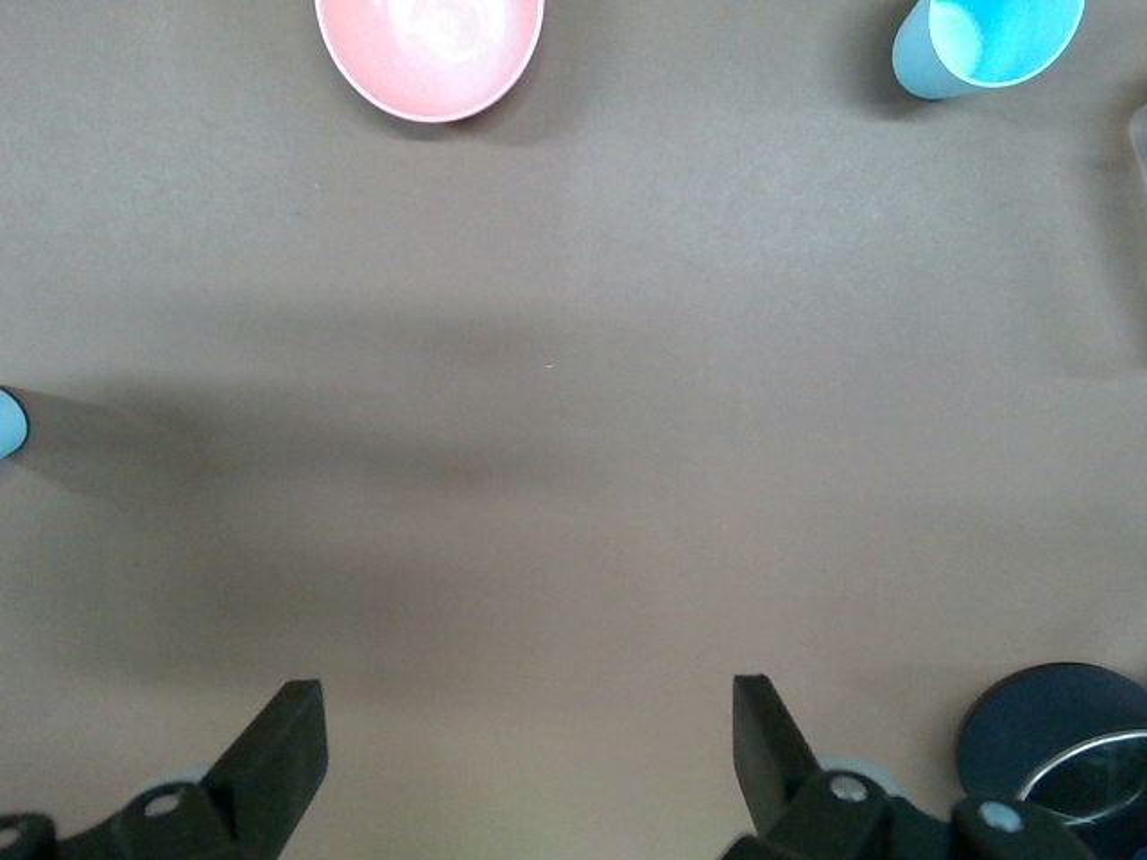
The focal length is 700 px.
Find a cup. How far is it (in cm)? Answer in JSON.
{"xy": [957, 45], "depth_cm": 42.7}
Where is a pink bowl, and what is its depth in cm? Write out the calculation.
Pixel: (427, 61)
Opposite edges: (336, 60), (527, 60)
Span in the image = 527 - 336 = 191 px
Real span ≈ 11.4 cm
Depth = focal length · real span / span in the image = 700 · 11.4 / 191 = 41.8 cm
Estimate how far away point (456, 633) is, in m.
0.559
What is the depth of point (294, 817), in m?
0.133
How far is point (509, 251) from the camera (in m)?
0.479
